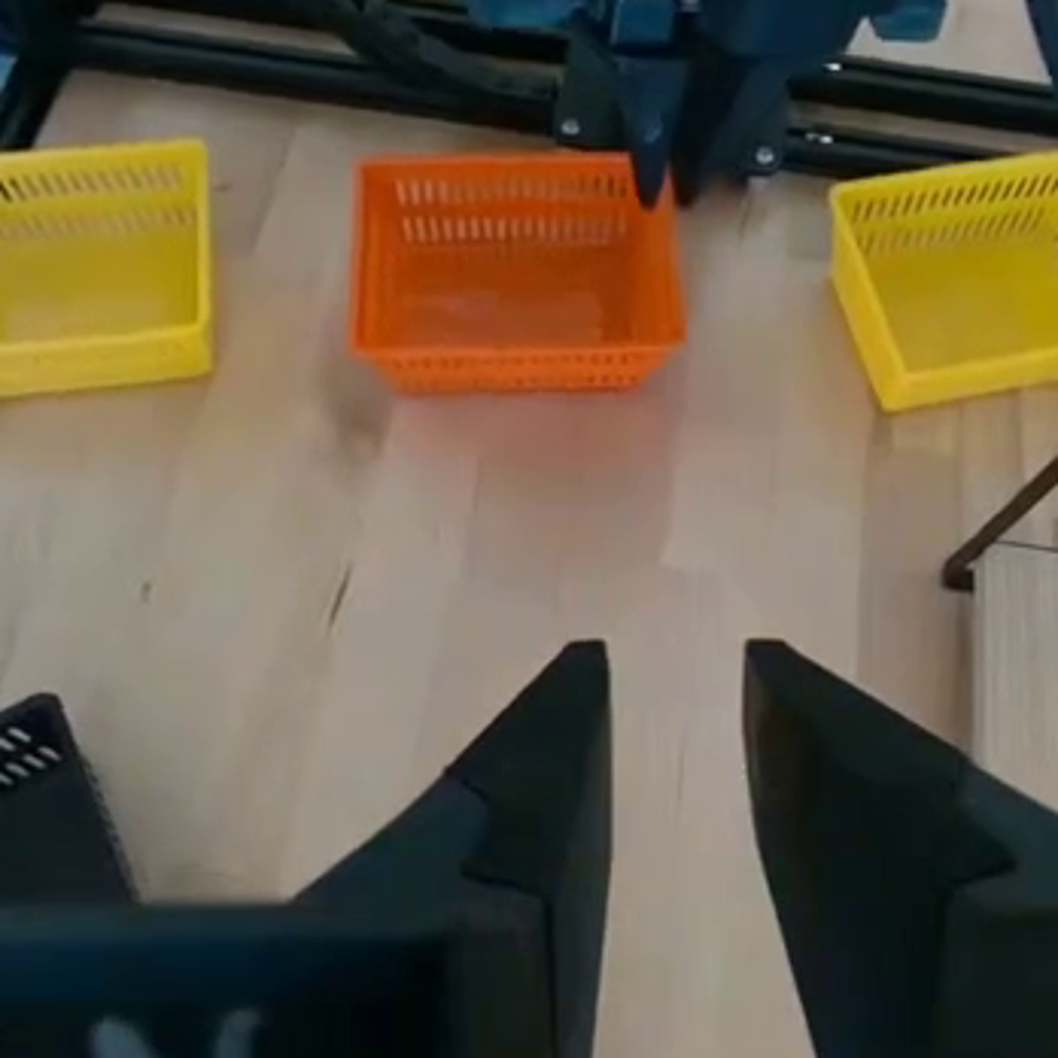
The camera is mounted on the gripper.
Q1. How far do you reckon the orange basket seen at 518,296 is from the yellow basket seen at 38,250?
A1. Estimated: 0.259 metres.

Q2. Not the length, the width: how wide is the orange basket seen at 518,296?
A2. Around 0.157 metres across.

